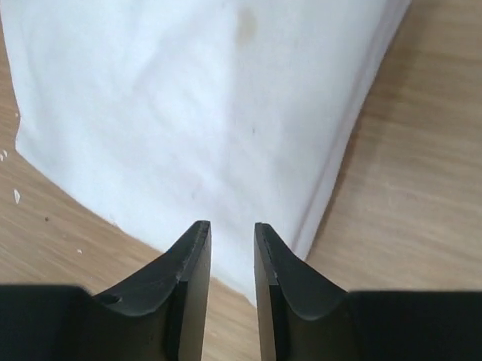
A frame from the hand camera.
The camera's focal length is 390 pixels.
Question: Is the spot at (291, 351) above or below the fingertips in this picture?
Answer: below

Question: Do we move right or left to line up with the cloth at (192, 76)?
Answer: left

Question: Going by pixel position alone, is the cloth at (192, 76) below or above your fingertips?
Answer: above

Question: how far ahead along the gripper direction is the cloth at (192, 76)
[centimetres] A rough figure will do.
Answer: 9 cm

